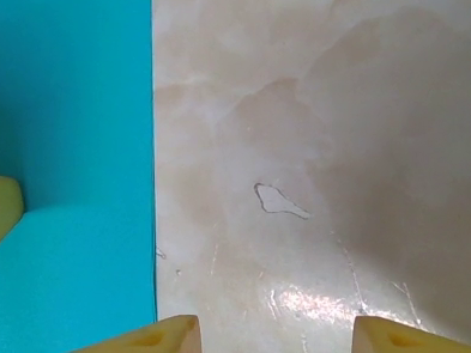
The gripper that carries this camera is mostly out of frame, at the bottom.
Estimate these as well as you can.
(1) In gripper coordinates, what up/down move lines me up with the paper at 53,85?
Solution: 2.6 cm up
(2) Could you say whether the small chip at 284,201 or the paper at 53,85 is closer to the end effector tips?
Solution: The small chip
